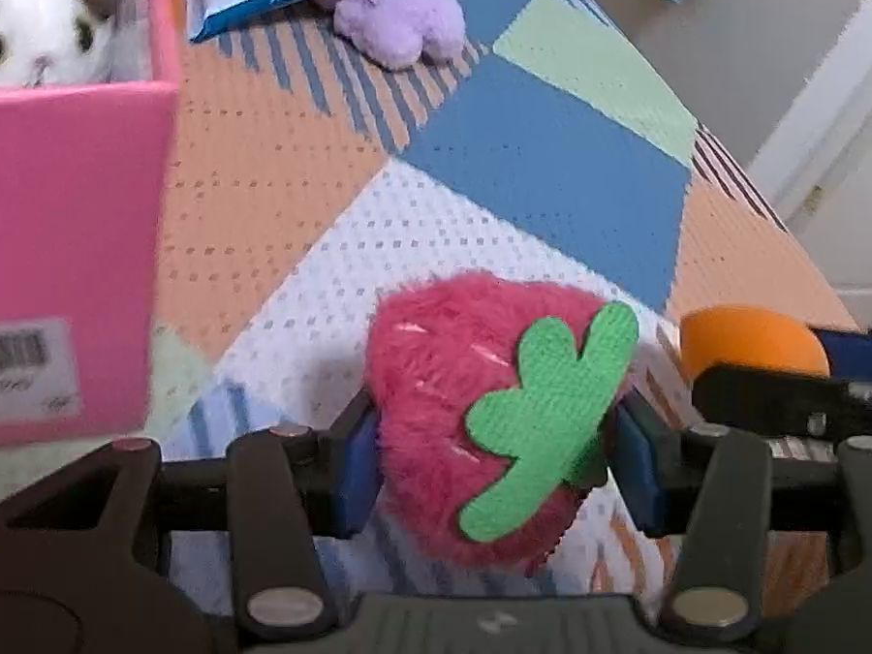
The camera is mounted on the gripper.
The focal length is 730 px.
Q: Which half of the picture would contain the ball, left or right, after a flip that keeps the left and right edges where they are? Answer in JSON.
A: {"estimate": "right"}
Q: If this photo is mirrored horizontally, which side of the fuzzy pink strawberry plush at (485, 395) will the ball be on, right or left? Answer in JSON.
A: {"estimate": "left"}
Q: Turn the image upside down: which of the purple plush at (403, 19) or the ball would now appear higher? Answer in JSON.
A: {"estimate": "the ball"}
